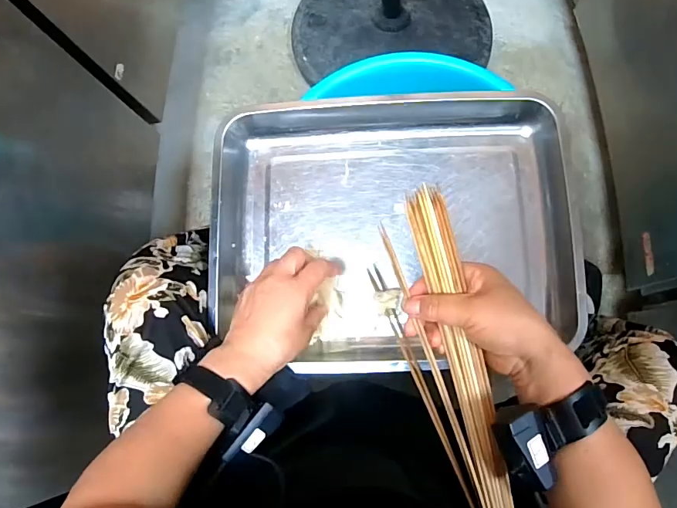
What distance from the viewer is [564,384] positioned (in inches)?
12.39

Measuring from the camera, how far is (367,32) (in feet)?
2.917

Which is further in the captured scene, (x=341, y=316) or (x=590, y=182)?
(x=590, y=182)

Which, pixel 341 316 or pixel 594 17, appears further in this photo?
pixel 594 17

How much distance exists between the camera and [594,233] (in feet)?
2.724

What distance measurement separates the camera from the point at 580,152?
33.39 inches

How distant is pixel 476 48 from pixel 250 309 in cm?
75.1

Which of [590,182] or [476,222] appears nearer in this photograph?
[476,222]

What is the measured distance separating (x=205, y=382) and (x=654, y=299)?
0.709 meters

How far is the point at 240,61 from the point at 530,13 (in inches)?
26.58

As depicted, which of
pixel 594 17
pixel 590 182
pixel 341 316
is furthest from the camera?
pixel 590 182

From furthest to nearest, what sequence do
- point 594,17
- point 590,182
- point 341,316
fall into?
point 590,182, point 594,17, point 341,316

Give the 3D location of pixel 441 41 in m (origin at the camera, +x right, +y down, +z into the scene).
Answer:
(0.206, -0.428, 0.873)

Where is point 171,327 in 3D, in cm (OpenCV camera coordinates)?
(-15.6, 6.9, 42.4)

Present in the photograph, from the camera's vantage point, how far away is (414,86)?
549 millimetres

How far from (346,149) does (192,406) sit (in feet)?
1.088

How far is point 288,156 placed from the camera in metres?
0.546

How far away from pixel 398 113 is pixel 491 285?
0.262m

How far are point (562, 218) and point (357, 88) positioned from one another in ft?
0.943

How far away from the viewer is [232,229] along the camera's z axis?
520 mm

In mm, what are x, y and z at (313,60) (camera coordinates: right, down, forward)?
(-52, -391, 907)

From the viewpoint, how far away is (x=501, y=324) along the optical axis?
1.071ft

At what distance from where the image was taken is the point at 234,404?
1.198 feet
